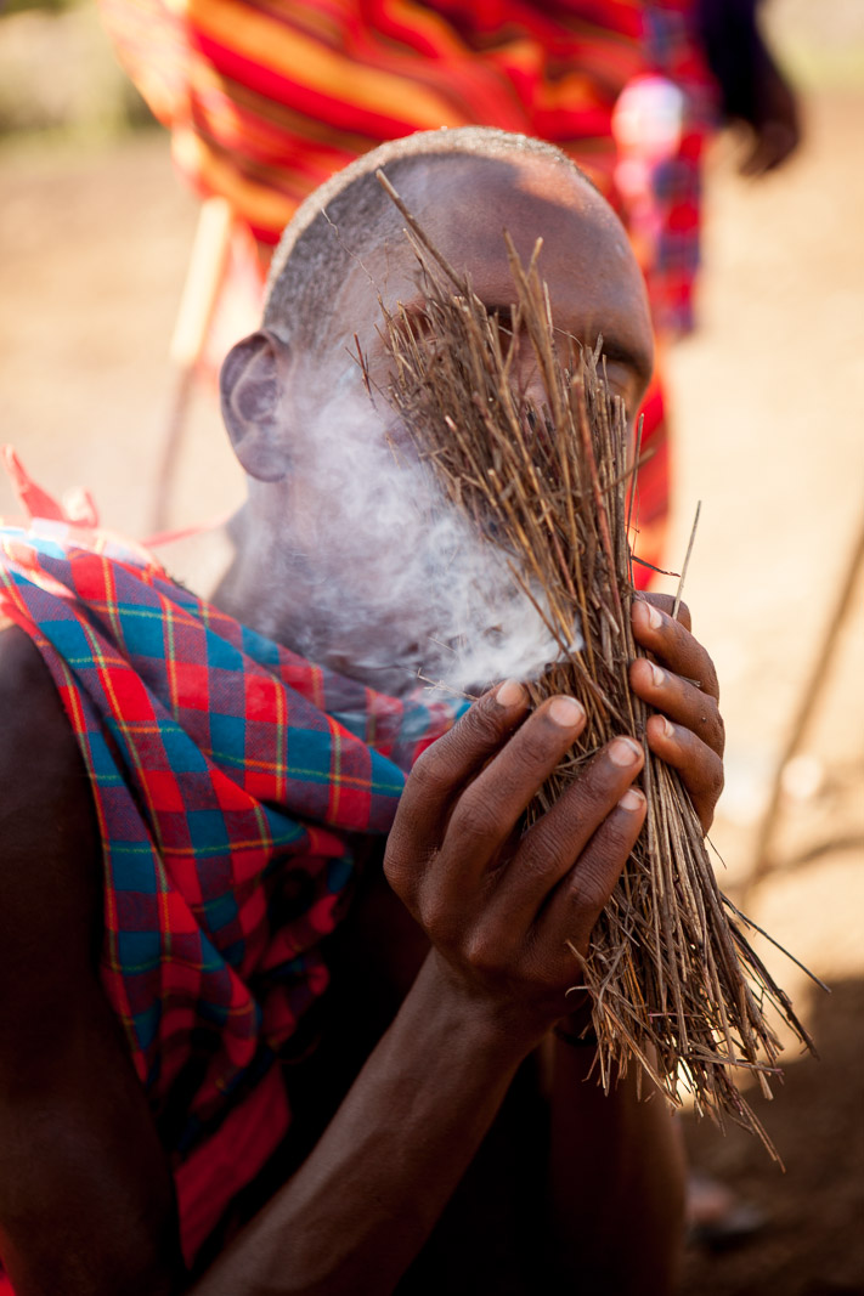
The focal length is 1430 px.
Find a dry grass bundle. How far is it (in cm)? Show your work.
Pixel: (583, 582)
Endpoints: (382, 177), (771, 1149)
Span in pixels = √((771 − 382)² + (1149 − 177)²) = 1047 px
Actual span ≈ 46.0 cm
Distance = focal length × actual span / span in pixels = 1430 × 46.0 / 1047 = 62.8 cm
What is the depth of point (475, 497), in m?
0.638
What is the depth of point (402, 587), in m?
0.729
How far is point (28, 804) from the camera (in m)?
0.648
